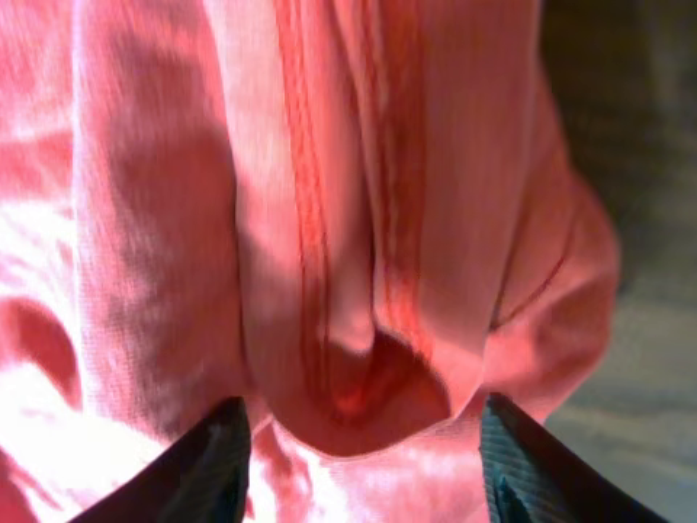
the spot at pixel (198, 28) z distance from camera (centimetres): 8.5
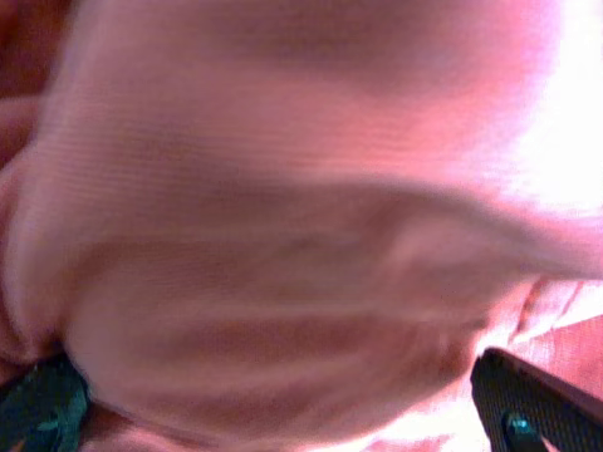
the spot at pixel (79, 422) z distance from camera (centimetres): 9.0
